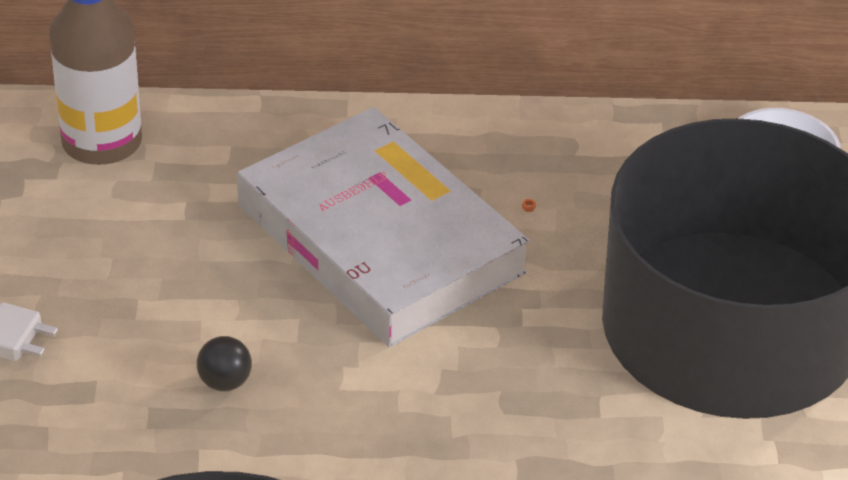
The book @ (382,225) is how far from the camera? Answer in m.
1.72 meters
Tell me which of point (444,88) and the charger @ (21,331) sits nearer to the lens.
the charger @ (21,331)
The ball @ (224,363) is how far from the camera? Answer in m.
1.61 meters
Checking: how far is point (802,138) from my camera right now? Answer in m.
1.69 meters
Quick one: depth of point (1,351)? Answer in m.
1.65 meters
Estimate the true distance between the charger @ (21,331) and the ball @ (224,363). Answer in m.
0.16 meters
distance from camera to point (109,144)? Answer in m.
1.80 meters
In the actual world, point (788,391) is how far from the book @ (382,225)? Answer in m.
0.33 meters
